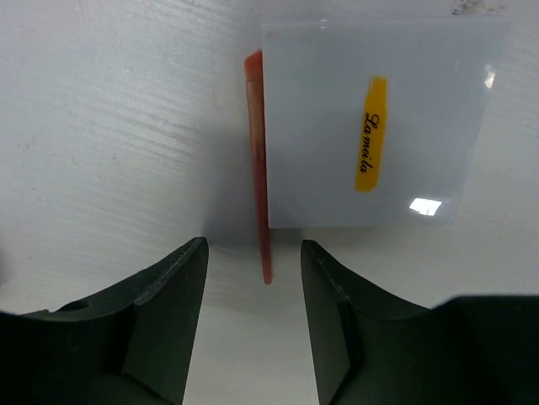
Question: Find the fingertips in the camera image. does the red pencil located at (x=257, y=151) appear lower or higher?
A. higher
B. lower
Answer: A

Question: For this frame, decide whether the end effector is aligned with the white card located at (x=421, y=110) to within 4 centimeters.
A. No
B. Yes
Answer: A

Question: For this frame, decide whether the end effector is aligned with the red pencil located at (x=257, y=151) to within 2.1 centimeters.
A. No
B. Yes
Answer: A

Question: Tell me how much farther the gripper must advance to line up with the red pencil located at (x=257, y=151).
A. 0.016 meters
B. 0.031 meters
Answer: A

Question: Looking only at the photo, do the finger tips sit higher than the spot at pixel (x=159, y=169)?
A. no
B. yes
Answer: A

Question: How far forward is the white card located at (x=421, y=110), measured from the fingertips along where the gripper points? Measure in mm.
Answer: 16 millimeters

